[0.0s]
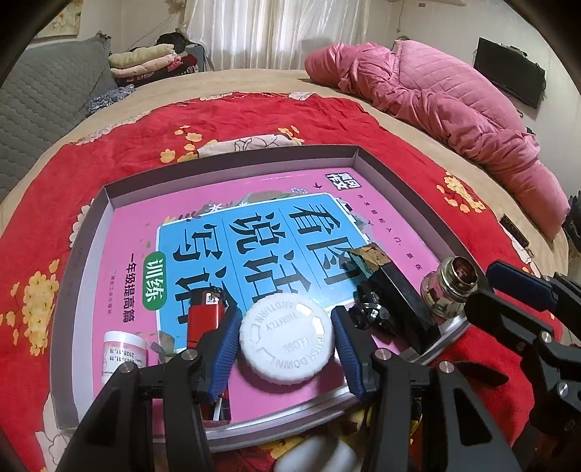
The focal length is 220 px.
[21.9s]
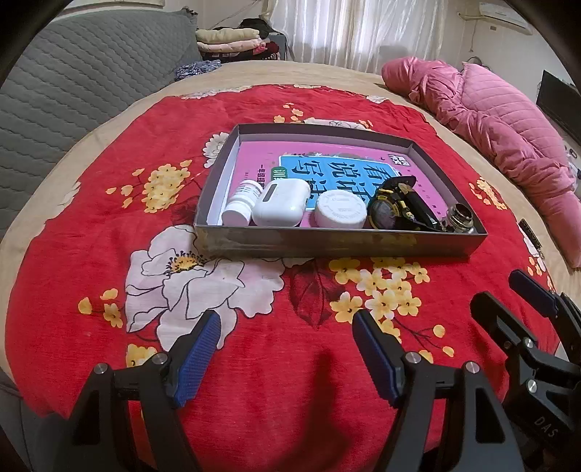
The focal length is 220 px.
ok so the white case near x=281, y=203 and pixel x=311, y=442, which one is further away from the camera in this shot I think the white case near x=281, y=203.
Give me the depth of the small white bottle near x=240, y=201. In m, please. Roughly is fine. Estimated at 0.19 meters.
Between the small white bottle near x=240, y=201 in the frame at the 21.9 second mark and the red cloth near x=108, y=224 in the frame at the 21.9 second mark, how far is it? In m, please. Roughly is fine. The distance is about 0.17 meters.
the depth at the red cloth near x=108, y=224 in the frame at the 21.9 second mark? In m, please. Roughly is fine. Looks like 0.20 meters.
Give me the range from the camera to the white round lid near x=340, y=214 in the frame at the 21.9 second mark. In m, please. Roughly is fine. It's roughly 0.19 meters from the lens.
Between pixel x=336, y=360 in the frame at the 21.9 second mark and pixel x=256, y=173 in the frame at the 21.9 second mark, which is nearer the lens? The closer one is pixel x=336, y=360 in the frame at the 21.9 second mark.
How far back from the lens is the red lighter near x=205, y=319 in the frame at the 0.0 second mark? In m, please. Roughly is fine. The depth is 0.11 meters.
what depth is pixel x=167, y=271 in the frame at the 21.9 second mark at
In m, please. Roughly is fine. It's 0.16 meters away.
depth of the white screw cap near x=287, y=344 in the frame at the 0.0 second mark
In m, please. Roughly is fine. The depth is 0.10 meters.
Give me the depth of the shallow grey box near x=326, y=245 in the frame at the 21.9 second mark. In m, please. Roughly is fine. 0.18 meters.
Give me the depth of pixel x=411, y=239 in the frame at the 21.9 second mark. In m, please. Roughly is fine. About 0.17 meters from the camera.
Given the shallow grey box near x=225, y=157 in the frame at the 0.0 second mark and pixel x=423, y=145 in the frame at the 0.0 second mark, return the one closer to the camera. Going with the shallow grey box near x=225, y=157 in the frame at the 0.0 second mark.
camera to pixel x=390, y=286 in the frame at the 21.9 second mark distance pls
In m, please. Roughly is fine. I'd say 0.18 meters.
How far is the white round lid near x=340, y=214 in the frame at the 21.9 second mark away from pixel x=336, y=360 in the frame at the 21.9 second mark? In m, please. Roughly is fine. Roughly 0.12 meters.
